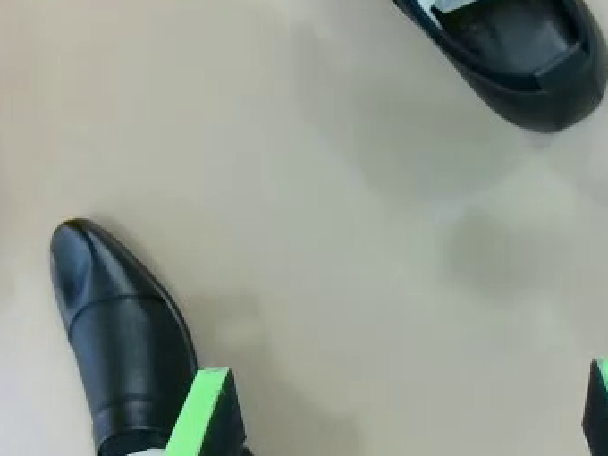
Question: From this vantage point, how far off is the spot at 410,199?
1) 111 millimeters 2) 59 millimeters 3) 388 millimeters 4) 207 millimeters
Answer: 3

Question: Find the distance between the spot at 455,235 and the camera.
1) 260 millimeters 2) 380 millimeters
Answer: 2

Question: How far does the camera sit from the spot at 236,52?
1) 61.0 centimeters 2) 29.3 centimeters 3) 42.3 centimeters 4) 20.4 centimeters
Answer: 3

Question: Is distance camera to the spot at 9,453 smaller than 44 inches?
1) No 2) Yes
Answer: 2

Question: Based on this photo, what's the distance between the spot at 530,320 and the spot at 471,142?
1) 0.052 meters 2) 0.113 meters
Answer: 2

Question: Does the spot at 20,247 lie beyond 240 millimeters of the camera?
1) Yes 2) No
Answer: 1

